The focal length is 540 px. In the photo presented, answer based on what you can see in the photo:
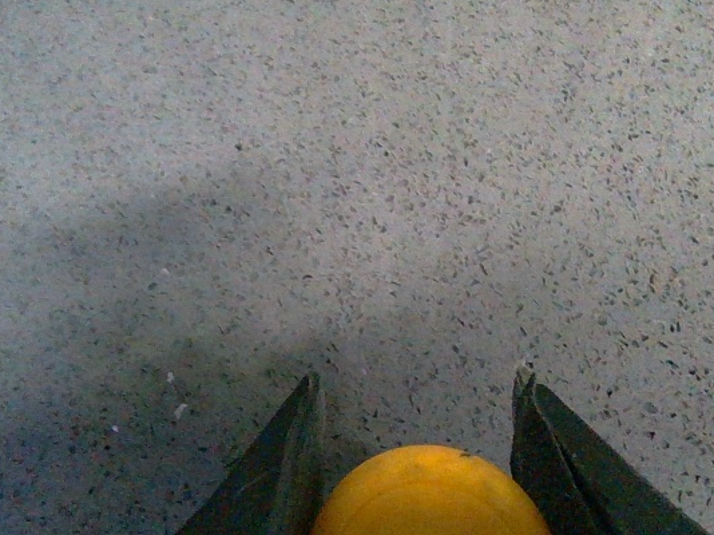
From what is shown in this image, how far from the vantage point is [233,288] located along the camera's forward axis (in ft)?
0.559

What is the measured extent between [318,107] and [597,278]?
116mm

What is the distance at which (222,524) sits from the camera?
63 mm

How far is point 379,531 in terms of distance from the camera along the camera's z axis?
0.233 ft

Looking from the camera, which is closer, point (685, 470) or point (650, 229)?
point (685, 470)

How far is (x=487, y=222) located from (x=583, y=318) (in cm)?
4.2

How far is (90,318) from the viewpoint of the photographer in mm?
170

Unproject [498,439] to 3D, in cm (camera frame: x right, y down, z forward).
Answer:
(3.8, 4.6, 14.1)

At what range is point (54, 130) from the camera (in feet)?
0.695

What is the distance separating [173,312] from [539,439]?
4.80 inches

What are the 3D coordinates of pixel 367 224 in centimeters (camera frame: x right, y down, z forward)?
(0.3, -1.4, 17.7)

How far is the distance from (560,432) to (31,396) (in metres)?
0.153

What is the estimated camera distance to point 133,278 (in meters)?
0.176

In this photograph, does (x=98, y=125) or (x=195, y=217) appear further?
(x=98, y=125)

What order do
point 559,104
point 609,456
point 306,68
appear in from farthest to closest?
point 306,68, point 559,104, point 609,456

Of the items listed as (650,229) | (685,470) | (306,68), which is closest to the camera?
(685,470)

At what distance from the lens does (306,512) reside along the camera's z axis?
0.270ft

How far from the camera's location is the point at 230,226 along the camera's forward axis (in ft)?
0.596

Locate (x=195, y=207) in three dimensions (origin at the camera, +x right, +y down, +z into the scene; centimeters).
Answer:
(-5.6, -2.1, 18.7)

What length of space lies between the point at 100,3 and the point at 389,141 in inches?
6.38

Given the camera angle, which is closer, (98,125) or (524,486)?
(524,486)

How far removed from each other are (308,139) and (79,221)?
0.086m

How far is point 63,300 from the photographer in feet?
0.573
